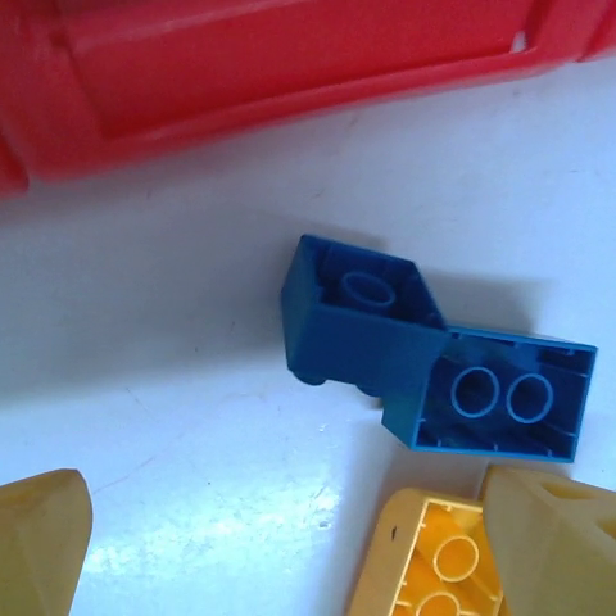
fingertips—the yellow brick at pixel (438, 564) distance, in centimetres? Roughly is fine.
6 centimetres
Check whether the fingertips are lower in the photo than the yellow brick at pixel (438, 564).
no
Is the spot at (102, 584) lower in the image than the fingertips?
yes
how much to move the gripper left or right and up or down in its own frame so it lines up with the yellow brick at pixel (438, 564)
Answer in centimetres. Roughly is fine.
right 4 centimetres, then down 4 centimetres
